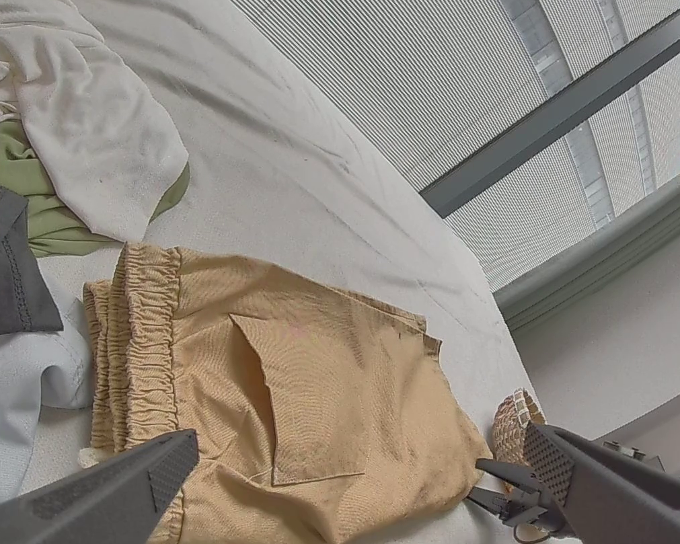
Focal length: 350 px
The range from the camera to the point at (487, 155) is 52.5 inches.
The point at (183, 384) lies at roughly 6.8 inches from the camera.
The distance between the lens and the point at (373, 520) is 8.6 inches.
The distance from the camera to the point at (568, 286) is 66.8 inches.
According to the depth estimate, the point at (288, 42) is 38.7 inches from the camera.
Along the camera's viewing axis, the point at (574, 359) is 66.9 inches out.
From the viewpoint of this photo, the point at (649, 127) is 46.8 inches away.
